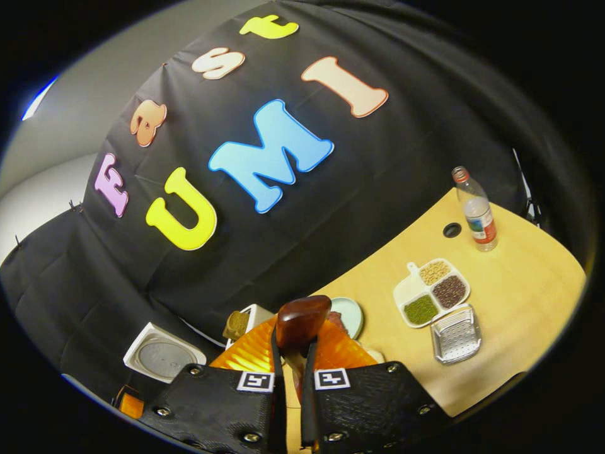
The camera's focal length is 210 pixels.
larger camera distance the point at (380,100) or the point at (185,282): the point at (185,282)
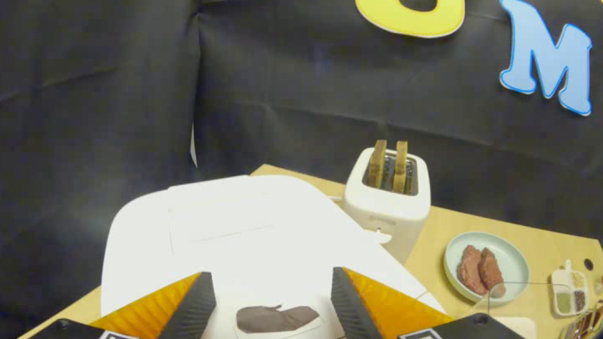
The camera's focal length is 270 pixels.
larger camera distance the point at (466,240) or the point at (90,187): the point at (90,187)
